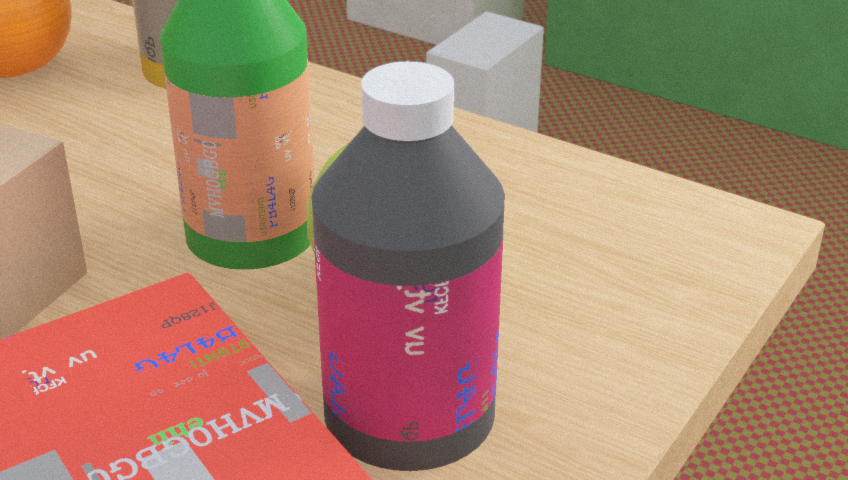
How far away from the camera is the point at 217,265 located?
566 mm

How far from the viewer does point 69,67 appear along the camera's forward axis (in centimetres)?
72.7

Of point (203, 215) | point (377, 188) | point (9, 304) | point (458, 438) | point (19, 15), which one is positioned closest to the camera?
point (377, 188)

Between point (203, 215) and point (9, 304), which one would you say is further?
point (203, 215)

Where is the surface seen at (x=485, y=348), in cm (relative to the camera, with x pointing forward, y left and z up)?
(44.7, -2.2, -3.8)

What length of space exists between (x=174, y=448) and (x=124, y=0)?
2.635 m

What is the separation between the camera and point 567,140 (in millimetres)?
2399

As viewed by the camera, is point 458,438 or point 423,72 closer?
point 423,72

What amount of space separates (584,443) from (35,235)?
0.784 feet

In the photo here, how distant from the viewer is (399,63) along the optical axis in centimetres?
41.9

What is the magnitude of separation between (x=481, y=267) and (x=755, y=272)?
0.191m

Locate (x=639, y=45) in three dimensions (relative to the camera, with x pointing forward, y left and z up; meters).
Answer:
(2.504, -0.428, 0.386)

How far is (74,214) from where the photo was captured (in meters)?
0.542

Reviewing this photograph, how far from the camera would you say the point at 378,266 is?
0.411 m

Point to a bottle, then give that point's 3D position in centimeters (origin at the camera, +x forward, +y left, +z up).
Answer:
(408, 278), at (41.2, 0.5, -1.3)

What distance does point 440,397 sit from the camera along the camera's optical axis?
0.444m

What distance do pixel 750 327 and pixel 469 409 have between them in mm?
147

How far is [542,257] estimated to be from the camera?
57.3 centimetres
